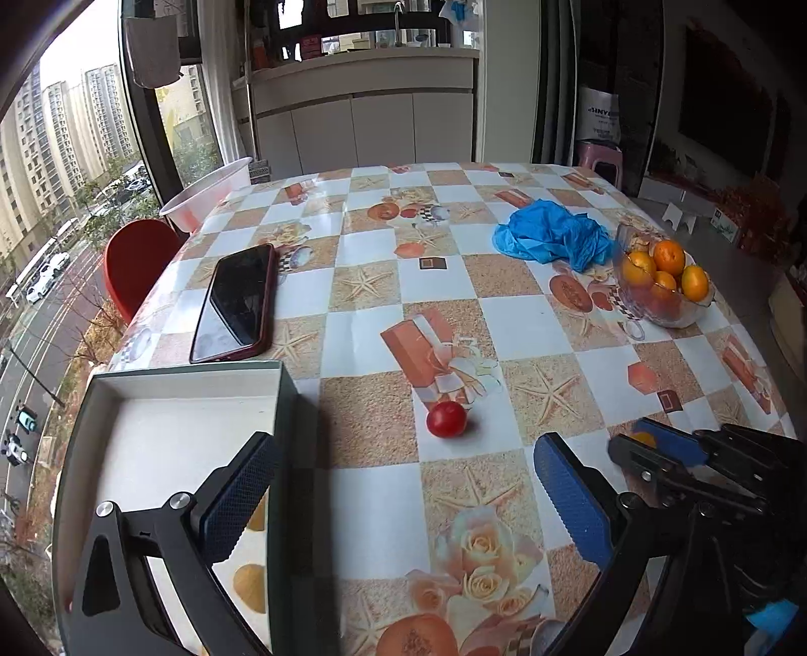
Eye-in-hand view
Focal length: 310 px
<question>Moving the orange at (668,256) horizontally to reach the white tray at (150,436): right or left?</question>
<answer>left</answer>
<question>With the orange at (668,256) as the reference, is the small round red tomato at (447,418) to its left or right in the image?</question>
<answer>left</answer>
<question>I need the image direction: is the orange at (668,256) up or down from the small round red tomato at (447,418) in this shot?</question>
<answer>up</answer>
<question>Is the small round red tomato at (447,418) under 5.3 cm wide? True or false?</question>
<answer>true</answer>
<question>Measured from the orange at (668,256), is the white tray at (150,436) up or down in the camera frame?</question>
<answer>down</answer>
